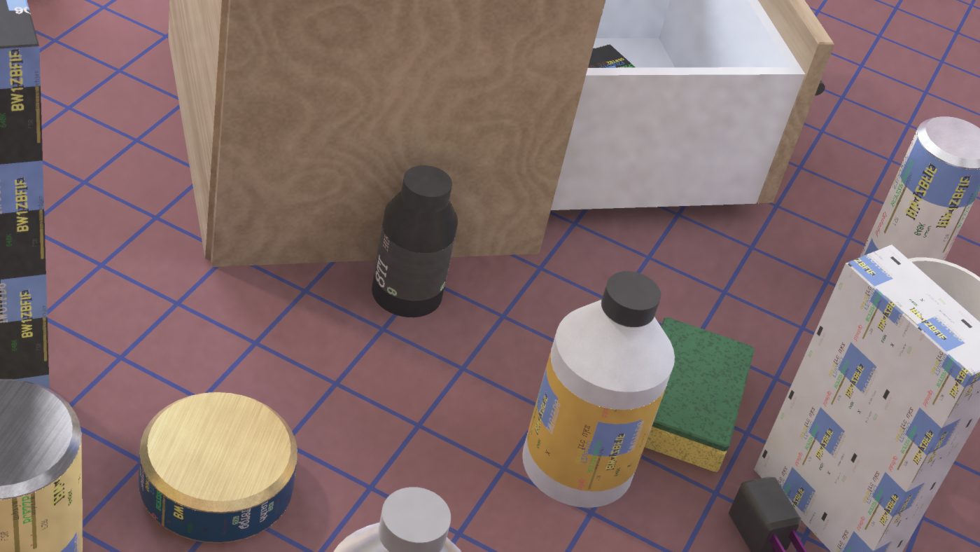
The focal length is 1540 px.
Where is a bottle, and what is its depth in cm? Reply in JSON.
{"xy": [600, 395], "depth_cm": 83.2}
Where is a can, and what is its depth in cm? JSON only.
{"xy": [930, 190], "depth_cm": 100.4}
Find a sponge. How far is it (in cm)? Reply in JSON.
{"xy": [700, 396], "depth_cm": 94.1}
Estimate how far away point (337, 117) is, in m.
0.928
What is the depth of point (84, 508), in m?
0.833
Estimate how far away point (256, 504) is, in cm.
81.6
